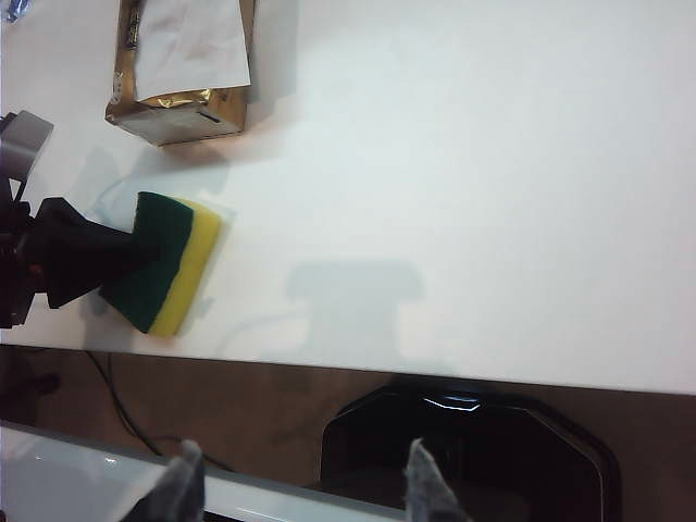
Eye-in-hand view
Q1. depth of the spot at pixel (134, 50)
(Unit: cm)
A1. 36.4 centimeters

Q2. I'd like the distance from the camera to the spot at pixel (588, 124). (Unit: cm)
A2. 27.3 centimeters

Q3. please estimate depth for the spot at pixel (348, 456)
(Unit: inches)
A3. 42.1 inches

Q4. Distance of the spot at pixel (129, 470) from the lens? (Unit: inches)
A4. 15.9 inches

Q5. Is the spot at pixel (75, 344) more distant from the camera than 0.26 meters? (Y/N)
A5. Y

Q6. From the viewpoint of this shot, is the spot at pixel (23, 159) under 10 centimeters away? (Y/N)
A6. N

